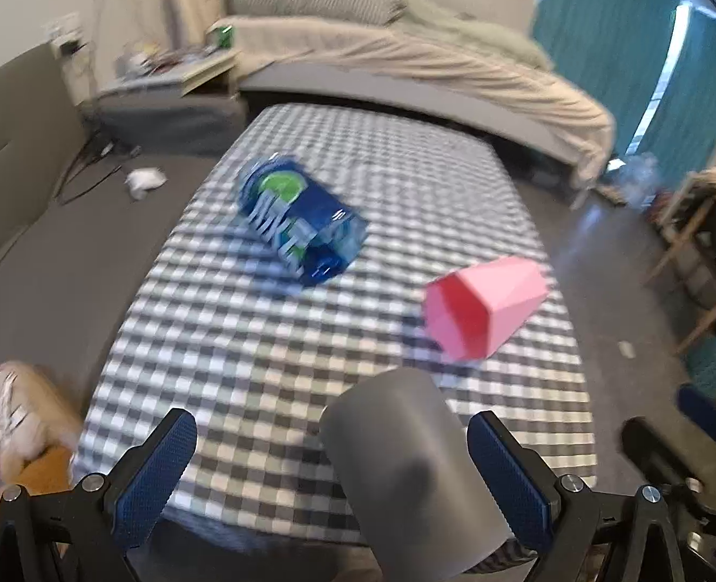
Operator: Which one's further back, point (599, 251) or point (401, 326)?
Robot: point (599, 251)
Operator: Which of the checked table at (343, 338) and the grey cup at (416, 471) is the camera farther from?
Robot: the checked table
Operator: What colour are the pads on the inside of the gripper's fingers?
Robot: Dark blue
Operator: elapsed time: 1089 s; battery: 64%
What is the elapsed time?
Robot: 1089 s
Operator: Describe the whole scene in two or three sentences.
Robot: A gripper reaches over a table with a checked top, where three cup-like objects are lying or standing: one blue with lettering, one pink and faceted, and one plain grey. Behind the table is a bed with a pale cover, and there is grey seating on the left. Teal curtains hang at the upper right.
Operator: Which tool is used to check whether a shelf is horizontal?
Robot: A spirit level
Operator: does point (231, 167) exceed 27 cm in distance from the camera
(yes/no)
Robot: yes
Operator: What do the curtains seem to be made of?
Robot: They seem to be made of fabric.
